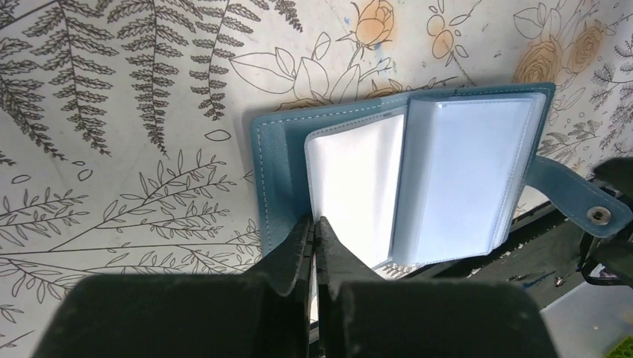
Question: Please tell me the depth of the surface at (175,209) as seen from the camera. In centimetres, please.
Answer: Roughly 12.7 centimetres from the viewpoint.

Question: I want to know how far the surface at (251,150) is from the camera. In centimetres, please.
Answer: Roughly 13.0 centimetres.

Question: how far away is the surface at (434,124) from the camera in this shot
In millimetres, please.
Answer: Its depth is about 145 millimetres.

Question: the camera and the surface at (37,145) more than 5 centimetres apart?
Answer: yes

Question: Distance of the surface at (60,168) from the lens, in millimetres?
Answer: I'd estimate 105 millimetres.

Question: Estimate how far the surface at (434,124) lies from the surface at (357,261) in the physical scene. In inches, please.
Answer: approx 3.3 inches

